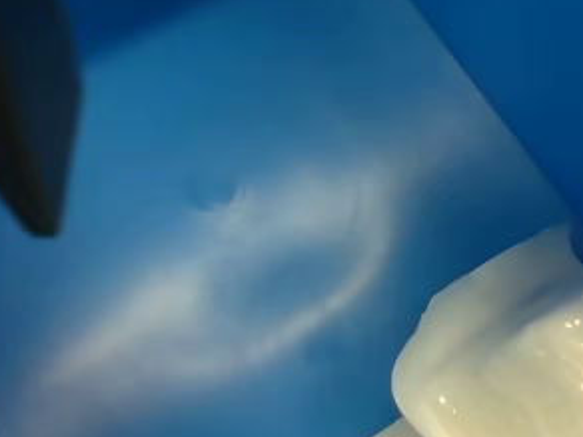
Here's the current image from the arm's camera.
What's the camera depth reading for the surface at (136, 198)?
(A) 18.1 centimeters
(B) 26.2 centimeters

B

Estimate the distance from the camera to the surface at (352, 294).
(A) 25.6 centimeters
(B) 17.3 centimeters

A

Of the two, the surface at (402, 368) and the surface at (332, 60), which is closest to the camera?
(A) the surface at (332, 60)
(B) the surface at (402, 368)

B

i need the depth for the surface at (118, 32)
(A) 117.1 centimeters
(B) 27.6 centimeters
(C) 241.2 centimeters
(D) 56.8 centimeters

B

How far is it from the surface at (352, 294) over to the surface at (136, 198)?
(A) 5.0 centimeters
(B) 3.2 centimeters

A

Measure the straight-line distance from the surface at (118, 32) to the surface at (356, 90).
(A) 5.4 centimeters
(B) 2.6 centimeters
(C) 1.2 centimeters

A

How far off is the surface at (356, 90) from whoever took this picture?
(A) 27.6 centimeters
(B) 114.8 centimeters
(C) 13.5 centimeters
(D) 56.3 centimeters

A

